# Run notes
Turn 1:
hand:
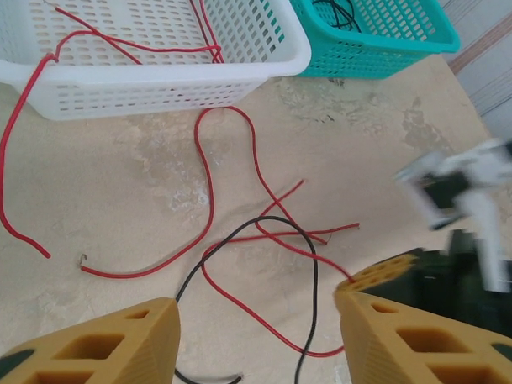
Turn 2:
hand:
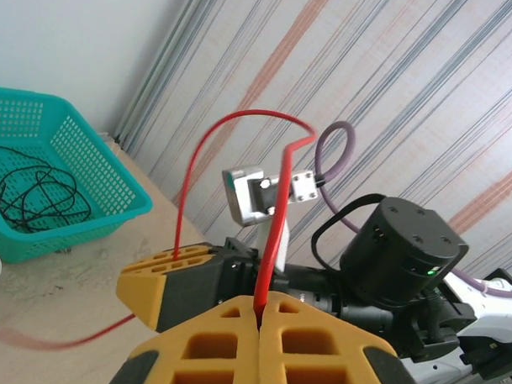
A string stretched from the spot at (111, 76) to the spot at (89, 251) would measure 488 millimeters.
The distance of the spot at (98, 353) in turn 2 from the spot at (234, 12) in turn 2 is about 744 millimeters.
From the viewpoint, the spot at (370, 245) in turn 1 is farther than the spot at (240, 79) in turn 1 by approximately 120 millimeters.
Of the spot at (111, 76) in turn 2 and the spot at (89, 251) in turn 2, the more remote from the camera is the spot at (111, 76) in turn 2.
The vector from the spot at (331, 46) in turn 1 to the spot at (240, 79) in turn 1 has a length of 159 millimeters.
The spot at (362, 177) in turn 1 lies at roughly 416 millimeters from the camera.
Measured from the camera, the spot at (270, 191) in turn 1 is 349 millimeters away.
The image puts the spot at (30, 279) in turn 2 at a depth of 494 millimeters.
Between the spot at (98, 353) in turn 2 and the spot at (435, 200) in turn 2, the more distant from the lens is the spot at (435, 200) in turn 2.
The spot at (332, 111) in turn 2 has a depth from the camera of 721 millimeters.
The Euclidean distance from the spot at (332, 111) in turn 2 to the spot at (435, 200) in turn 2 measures 284 millimeters.
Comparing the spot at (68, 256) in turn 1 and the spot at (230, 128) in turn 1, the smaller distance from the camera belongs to the spot at (68, 256) in turn 1.
